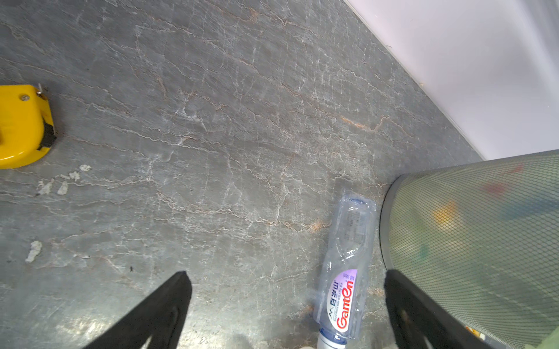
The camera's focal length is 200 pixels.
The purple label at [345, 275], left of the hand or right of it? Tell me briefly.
Confirmed: right.
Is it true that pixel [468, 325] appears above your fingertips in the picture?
No.
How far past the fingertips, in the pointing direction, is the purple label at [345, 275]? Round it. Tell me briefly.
Approx. 9 centimeters.
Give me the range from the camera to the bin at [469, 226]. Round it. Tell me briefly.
Its depth is about 24 centimeters.
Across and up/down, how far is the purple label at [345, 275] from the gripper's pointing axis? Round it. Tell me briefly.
You'd move 8 centimeters right and 12 centimeters down.
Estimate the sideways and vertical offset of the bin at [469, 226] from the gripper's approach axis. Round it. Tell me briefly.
It's 23 centimeters right and 7 centimeters down.
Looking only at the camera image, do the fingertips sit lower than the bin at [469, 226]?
Yes.
